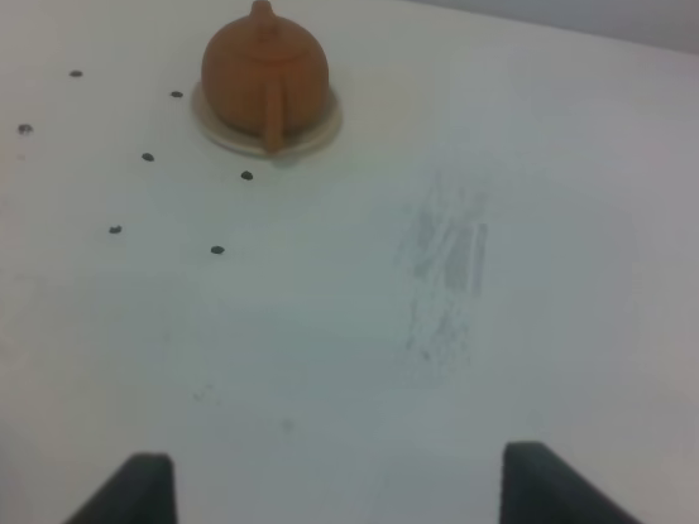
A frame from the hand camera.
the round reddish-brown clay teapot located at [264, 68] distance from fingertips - 0.420 m
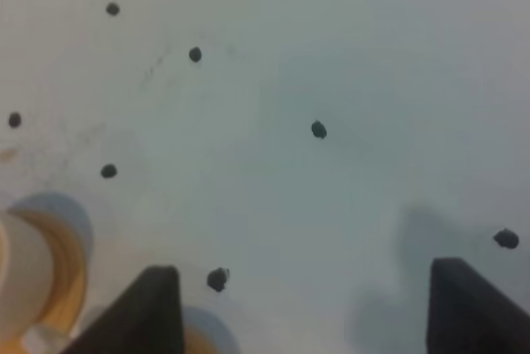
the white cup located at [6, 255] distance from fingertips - 0.162 m
